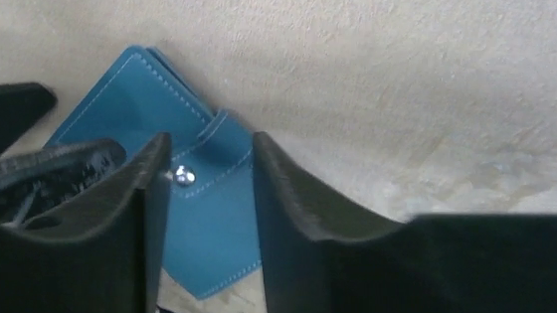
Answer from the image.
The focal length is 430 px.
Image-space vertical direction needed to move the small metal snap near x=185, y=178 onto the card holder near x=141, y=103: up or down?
up

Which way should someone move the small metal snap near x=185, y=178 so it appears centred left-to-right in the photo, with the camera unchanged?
right

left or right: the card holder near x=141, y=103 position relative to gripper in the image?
left

